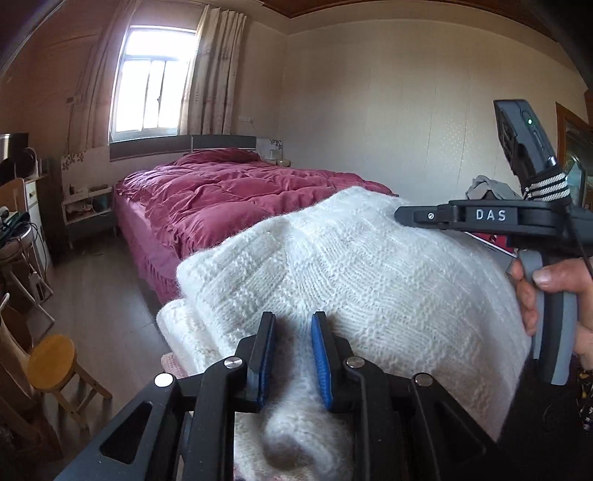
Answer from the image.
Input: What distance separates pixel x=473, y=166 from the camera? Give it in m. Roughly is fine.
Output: 1.6m
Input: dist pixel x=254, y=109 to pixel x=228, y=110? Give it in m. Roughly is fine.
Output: 0.5m
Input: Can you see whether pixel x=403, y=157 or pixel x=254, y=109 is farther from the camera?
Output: pixel x=254, y=109
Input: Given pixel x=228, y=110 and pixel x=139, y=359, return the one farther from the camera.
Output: pixel x=228, y=110
